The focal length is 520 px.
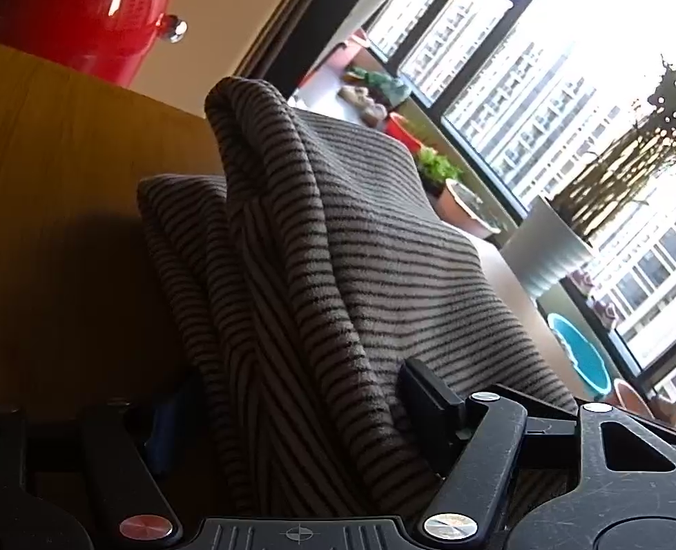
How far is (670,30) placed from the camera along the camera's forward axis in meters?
1.854

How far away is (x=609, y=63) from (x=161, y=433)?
269.6 cm

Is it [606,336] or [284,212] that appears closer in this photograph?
[284,212]

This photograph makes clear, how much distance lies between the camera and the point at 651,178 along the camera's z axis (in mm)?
1702

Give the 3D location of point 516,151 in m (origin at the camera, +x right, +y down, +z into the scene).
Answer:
(0.962, -0.645, 2.584)

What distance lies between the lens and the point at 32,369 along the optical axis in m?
0.131

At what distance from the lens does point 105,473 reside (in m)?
0.073

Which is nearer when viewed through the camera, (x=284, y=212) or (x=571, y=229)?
(x=284, y=212)

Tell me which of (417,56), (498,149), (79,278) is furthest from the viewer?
(417,56)

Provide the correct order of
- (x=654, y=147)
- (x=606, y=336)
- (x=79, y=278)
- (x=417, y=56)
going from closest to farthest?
1. (x=79, y=278)
2. (x=654, y=147)
3. (x=606, y=336)
4. (x=417, y=56)

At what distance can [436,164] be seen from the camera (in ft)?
8.197

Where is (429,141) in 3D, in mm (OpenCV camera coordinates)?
(529, -753, 2838)

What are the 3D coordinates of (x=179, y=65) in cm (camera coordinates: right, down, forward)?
(-23.5, -31.6, 70.5)

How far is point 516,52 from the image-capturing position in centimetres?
262.7

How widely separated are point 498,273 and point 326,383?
36.9 centimetres

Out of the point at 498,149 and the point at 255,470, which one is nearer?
the point at 255,470

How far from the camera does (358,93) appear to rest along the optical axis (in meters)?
2.896

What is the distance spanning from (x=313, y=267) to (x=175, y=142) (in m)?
0.182

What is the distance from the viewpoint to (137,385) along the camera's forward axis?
0.153 meters

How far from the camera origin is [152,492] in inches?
2.74

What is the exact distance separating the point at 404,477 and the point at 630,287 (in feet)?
7.114

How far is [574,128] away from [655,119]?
69.4 cm

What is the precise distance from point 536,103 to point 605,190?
95.2 centimetres
